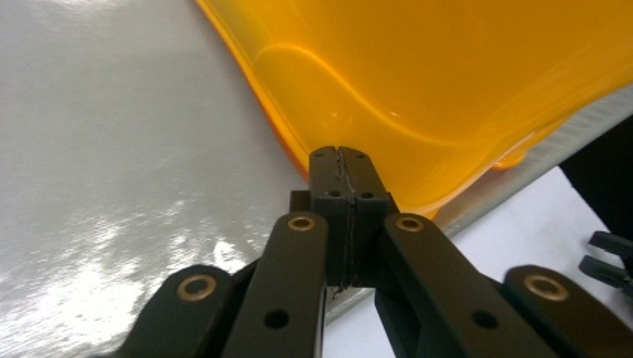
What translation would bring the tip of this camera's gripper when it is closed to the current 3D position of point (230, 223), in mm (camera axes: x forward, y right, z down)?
(10, -36, 21)

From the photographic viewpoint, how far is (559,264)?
413 millimetres

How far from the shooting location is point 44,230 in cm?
9.8

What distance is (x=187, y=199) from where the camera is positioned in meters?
0.116

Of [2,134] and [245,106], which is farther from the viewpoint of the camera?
[245,106]

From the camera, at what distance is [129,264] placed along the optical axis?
10.2cm

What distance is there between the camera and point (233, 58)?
14.9 cm

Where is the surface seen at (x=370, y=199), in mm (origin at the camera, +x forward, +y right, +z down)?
(84, 14, 5)

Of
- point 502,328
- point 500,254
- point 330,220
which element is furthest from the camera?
point 500,254

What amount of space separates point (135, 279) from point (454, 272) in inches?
3.66

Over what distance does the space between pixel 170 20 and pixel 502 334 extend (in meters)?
0.166

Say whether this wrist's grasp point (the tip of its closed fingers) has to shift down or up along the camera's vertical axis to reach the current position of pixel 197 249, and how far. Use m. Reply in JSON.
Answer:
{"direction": "down", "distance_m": 0.029}

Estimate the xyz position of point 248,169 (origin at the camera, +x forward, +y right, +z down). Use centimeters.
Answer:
(12.9, -2.7, -0.4)

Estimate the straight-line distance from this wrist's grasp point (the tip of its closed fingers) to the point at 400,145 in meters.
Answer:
0.040

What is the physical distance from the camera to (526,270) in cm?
6.2

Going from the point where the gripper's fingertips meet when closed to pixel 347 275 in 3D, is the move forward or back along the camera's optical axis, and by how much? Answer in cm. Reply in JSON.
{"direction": "back", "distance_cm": 1.9}

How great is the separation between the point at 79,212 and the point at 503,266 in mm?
417

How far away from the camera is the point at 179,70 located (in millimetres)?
137

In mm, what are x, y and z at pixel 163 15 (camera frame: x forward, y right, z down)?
(146, -70, -74)

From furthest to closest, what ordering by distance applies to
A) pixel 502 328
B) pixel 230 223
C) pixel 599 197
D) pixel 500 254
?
pixel 599 197 > pixel 500 254 > pixel 230 223 > pixel 502 328

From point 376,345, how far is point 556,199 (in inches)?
13.86

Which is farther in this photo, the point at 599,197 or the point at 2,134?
the point at 599,197

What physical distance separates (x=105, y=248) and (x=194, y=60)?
0.280 ft

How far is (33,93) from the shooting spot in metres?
0.114

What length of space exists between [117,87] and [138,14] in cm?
4.1

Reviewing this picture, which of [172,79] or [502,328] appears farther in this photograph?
[172,79]

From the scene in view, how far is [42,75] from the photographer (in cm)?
11.7
